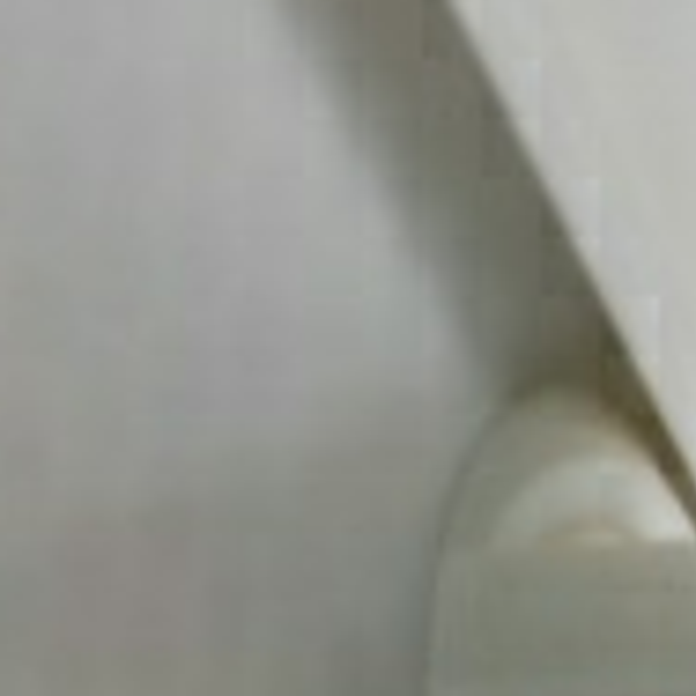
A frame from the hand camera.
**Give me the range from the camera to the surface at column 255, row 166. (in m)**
Looks like 0.149 metres.

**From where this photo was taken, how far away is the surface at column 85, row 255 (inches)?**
The depth is 6.0 inches.

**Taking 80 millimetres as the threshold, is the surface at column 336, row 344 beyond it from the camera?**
yes

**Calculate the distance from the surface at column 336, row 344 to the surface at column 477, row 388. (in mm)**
Close to 18 millimetres.

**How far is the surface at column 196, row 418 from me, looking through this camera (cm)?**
Maybe 15.3 centimetres.

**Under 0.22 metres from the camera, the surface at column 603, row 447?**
yes

